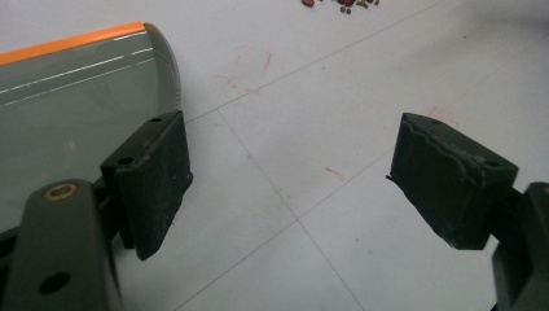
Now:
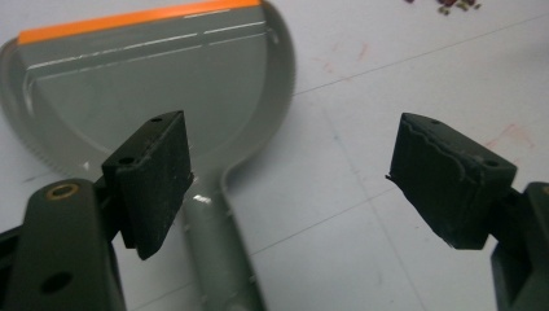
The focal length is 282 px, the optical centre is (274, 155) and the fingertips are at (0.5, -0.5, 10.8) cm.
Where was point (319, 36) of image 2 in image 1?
[217, 53]
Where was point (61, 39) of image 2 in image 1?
out of view
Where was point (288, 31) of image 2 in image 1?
[172, 55]
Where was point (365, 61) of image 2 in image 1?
[272, 70]
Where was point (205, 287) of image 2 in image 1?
out of view
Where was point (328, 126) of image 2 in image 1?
[238, 145]
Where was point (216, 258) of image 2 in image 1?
out of view
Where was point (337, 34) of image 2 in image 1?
[237, 47]
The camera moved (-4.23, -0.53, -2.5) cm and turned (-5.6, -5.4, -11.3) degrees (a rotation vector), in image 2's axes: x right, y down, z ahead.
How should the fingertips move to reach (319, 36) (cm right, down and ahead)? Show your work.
In image 1: (217, 53)
Lens distortion: small
Corrected for the turn = (217, 53) rotated by (5.6, 5.4, 11.3) degrees = (267, 15)
Shift in x = 267 - 319 = -52 px
Pixels from centre = 267 - 274 = -7 px
Depth = (focal length · move right - pixels from centre · move ahead) / shift = (282 · (-4.23) - (-7) · (-2.5)) / (-52) = (-1192.86 - 17.5) / (-52) = -1210.36 / (-52) = 23.3 cm
Right of the camera = (x - centre x) · depth / focal length = (319 - 274) · 23.3 / 282 = 3.7 cm
Down from the camera = (y - centre y) · depth / focal length = (36 - 155) · 23.3 / 282 = -9.8 cm
Offset = (right, down, depth) - fingertips = (3.7, -9.8, 23.3) - (0.5, -0.5, 10.8) = (3.2, -9.3, 12.5) cm
Between the fingers? no
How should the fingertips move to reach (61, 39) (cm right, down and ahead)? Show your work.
In image 1: out of view, so can't triangulate
Depth by eye ≈ 18.6 cm
Right of the camera ≈ -14.2 cm
Down from the camera ≈ -7.8 cm
Offset = (right, down, depth) - fingertips = (-14.2, -7.8, 18.6) - (0.5, -0.5, 10.8) = (-14.7, -7.3, 7.8) cm
Between the fingers? no
